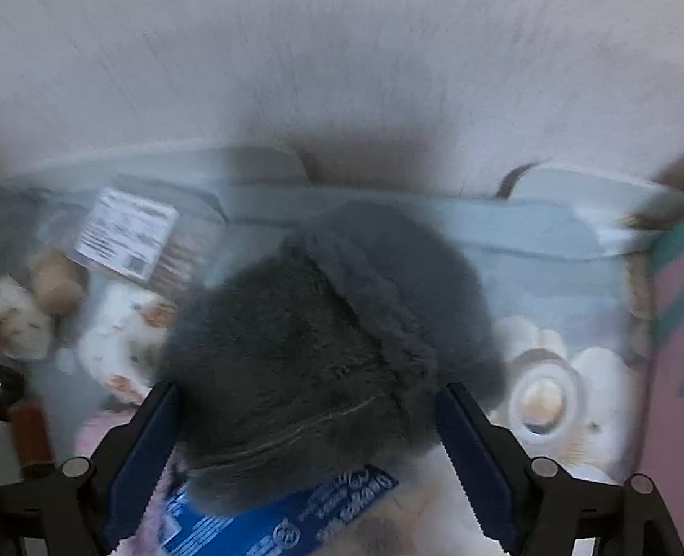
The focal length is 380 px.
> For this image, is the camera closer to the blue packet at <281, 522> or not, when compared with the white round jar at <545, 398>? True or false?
true
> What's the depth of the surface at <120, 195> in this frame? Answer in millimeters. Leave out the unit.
176
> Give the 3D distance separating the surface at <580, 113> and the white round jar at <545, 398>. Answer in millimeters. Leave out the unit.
117
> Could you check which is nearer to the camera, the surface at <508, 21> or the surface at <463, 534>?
surface at <508, 21>
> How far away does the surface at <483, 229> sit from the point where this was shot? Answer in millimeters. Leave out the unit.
170
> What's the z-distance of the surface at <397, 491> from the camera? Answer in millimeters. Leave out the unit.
142
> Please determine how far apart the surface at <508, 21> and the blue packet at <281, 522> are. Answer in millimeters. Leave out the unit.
190
